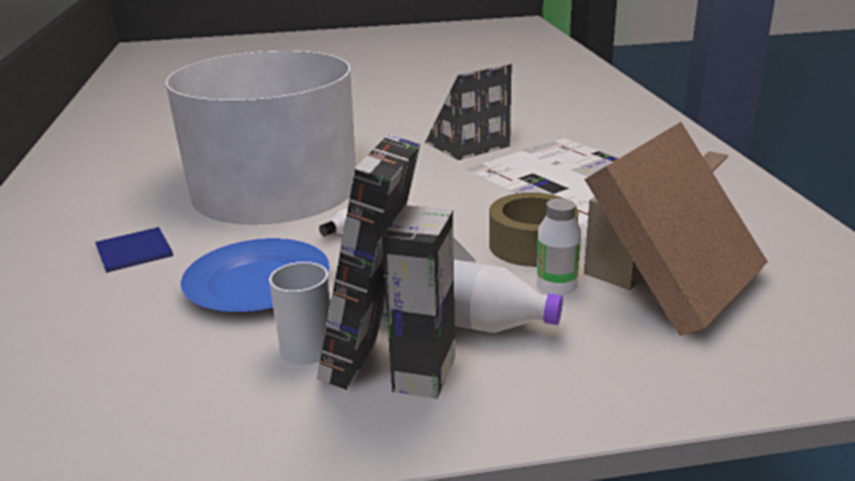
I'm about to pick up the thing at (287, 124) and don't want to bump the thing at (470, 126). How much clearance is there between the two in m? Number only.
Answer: 0.157
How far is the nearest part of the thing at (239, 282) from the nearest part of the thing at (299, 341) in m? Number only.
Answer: 0.039
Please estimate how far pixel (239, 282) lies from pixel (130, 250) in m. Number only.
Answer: 0.172
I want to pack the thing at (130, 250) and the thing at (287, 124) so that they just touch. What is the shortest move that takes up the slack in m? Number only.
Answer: 0.065
